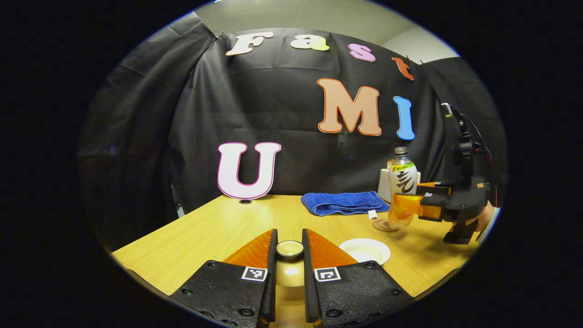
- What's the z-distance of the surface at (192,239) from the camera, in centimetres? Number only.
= 22.4
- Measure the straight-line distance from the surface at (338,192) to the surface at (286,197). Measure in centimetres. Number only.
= 25.6
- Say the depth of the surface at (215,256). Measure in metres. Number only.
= 0.190
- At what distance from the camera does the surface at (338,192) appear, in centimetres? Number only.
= 68.1
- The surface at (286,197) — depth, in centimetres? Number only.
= 66.3
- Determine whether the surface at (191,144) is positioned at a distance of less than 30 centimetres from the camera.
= No.
